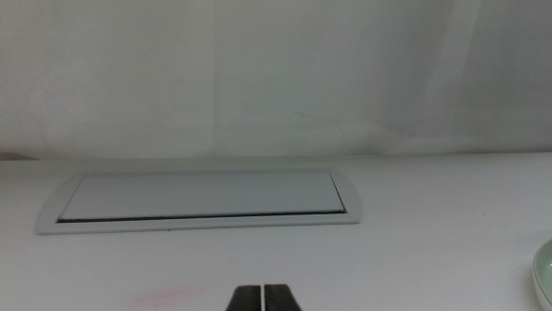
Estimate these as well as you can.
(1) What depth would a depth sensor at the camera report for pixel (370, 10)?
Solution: 507 mm
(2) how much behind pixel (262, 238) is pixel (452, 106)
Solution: 155 mm
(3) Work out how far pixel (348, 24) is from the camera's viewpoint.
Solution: 513 mm
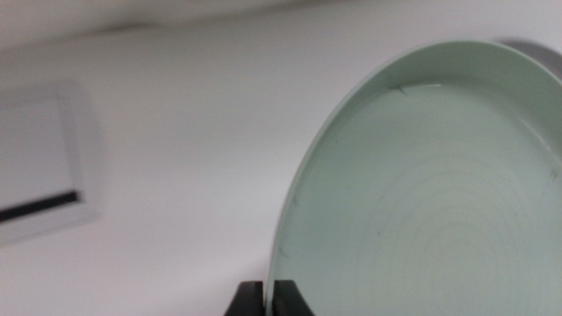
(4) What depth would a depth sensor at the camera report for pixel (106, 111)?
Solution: 349 mm
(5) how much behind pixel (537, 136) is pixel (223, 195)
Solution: 163 mm
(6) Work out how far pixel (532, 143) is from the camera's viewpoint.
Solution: 175 mm
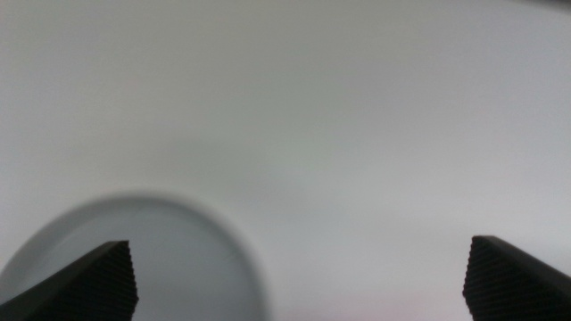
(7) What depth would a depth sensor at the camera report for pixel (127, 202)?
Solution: 300 mm
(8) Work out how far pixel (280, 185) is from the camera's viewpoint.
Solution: 299 mm
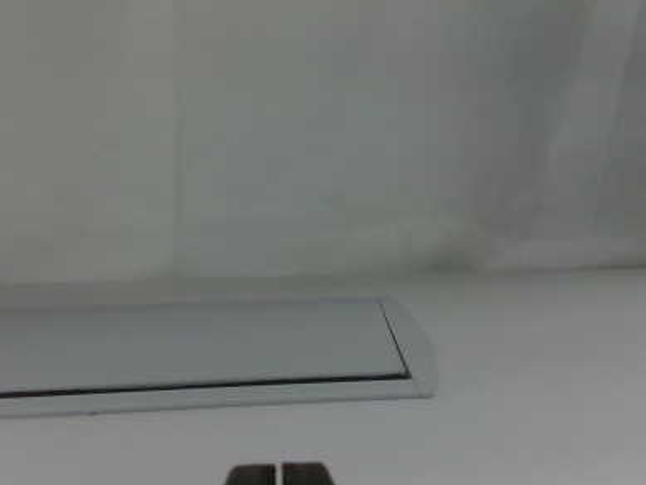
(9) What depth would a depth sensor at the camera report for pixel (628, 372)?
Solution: 488 mm
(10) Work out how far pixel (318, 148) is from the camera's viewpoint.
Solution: 549 mm
